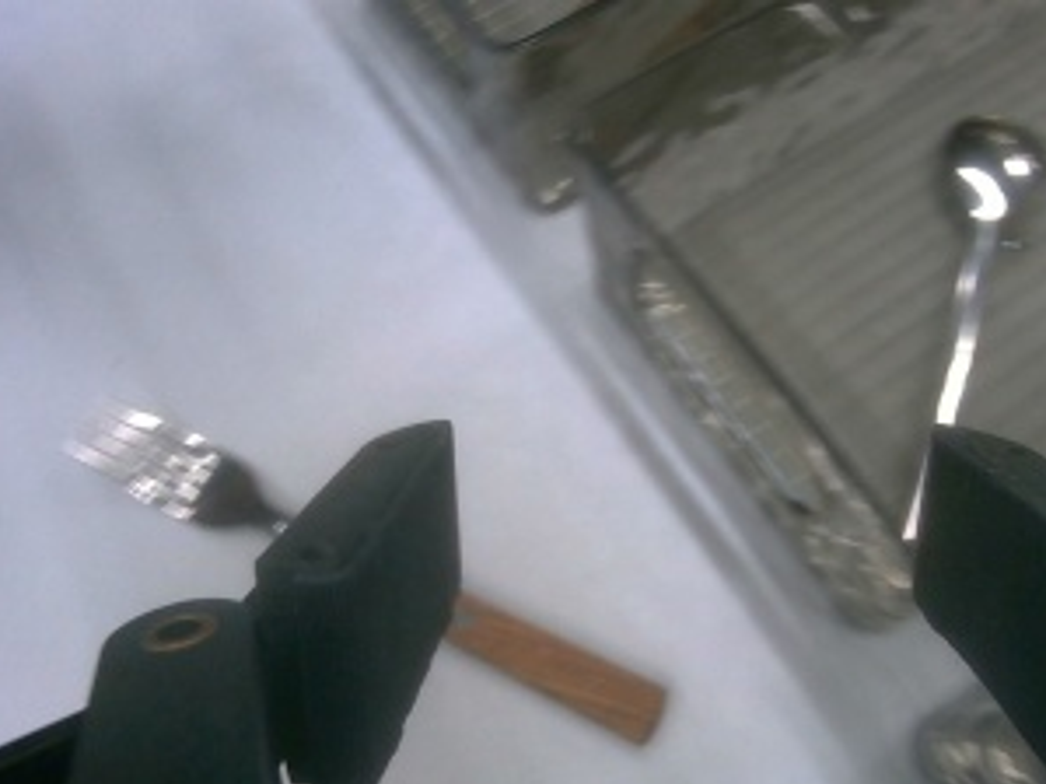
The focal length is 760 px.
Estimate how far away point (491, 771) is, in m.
0.21
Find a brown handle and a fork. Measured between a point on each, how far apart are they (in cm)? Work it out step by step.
Brown handle: at (606, 691), depth ≈ 21.0 cm
Fork: at (159, 460), depth ≈ 25.4 cm
Offset across the image ≈ 16.3 cm
Depth offset = 25.4 - 21.0 = 4.4 cm
Straight-line distance = sqrt(offset across the image^2 + depth offset^2) = sqrt(16.3^2 + 4.4^2) = 16.9 cm
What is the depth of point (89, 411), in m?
0.26
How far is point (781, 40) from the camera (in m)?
0.27
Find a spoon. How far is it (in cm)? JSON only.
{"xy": [991, 148], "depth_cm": 27.4}
